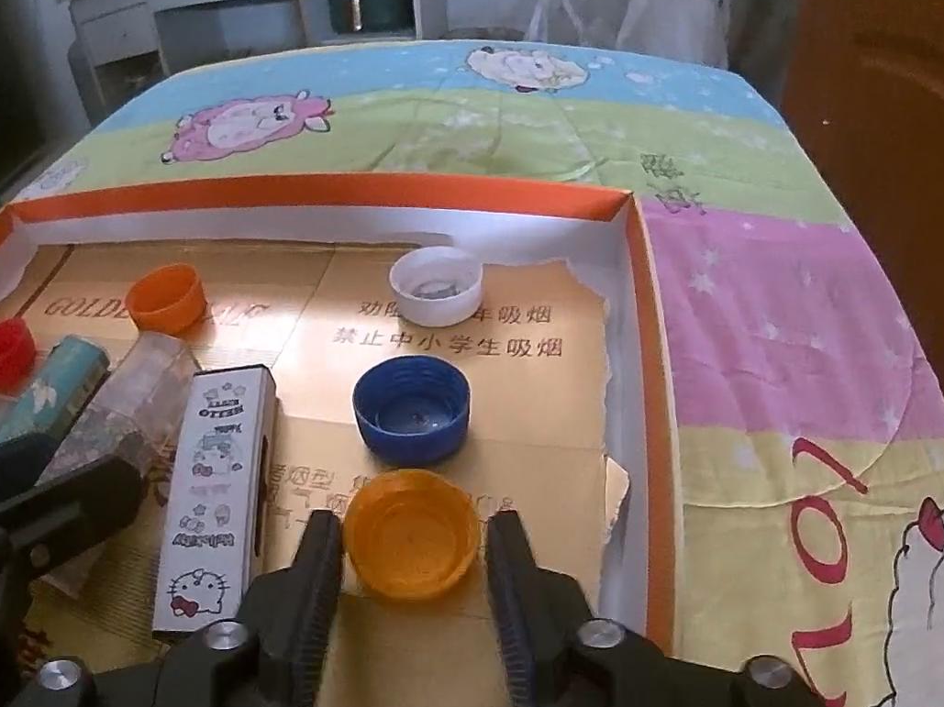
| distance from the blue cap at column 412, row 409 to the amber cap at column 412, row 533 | 4.0 centimeters |
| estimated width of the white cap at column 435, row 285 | 3.0 centimeters |
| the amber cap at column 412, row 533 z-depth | 12.4 centimeters |
